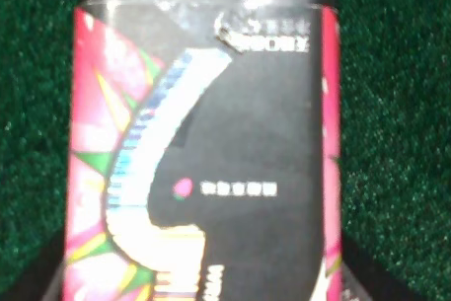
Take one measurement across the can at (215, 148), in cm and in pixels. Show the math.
Physical size ≈ 3.8 cm
Opposite edges: (70, 148), (338, 148)
Size in the image = 338 - 70 = 268 px
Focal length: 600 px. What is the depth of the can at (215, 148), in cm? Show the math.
Depth = focal length * physical size / size in the image = 600 * 3.8 / 268 = 8.5 cm
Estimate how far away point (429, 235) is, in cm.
13.2
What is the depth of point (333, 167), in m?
0.085
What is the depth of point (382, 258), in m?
0.131
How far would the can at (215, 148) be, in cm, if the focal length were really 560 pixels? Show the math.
Depth = focal length * physical size / size in the image = 560 * 3.8 / 268 = 7.9 cm
